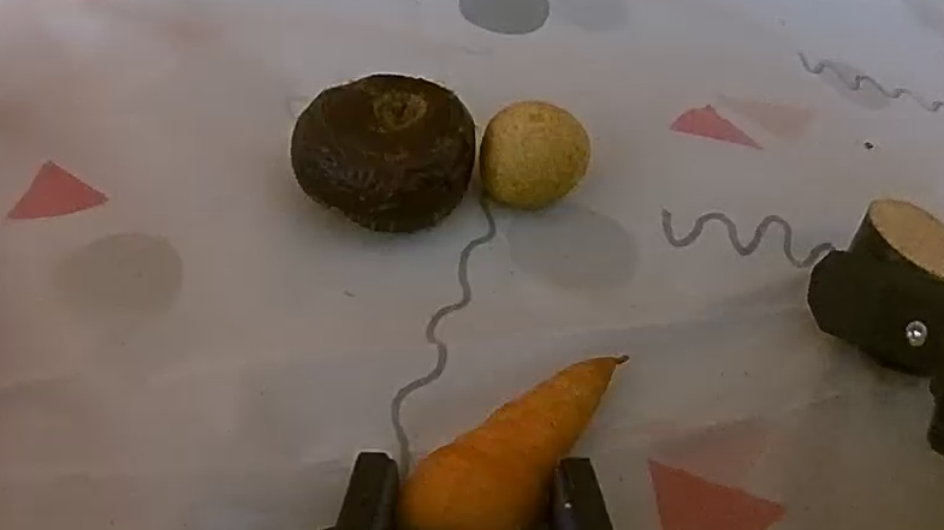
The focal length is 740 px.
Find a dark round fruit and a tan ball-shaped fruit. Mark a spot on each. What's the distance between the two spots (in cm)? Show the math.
Dark round fruit: at (385, 148), depth ≈ 15.6 cm
Tan ball-shaped fruit: at (532, 143), depth ≈ 16.5 cm
Gap in the image plane ≈ 3.2 cm
Depth gap = 16.5 - 15.6 = 0.9 cm
Total distance = √(gap in the image plane² + depth gap²) = √(3.2² + 0.9²) = 3.3 cm
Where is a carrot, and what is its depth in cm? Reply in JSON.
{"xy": [472, 500], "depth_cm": 10.6}
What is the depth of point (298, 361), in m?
0.14
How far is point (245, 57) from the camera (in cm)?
20.8
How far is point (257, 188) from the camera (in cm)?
17.1
